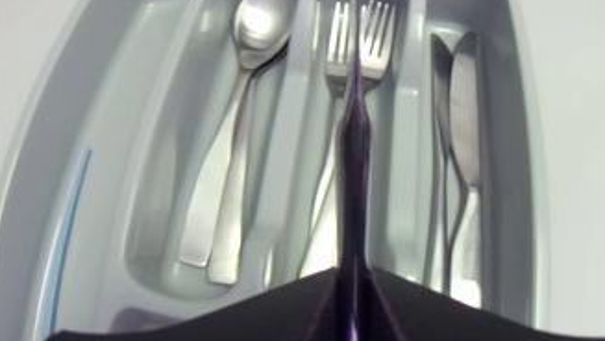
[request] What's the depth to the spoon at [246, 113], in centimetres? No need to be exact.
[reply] 25
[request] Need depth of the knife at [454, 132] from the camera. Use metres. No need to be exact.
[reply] 0.24
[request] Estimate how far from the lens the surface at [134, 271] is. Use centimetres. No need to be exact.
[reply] 18
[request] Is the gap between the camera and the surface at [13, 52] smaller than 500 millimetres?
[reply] Yes.
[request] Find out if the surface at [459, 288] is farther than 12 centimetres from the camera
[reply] Yes.
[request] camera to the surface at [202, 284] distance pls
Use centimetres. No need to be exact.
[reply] 21
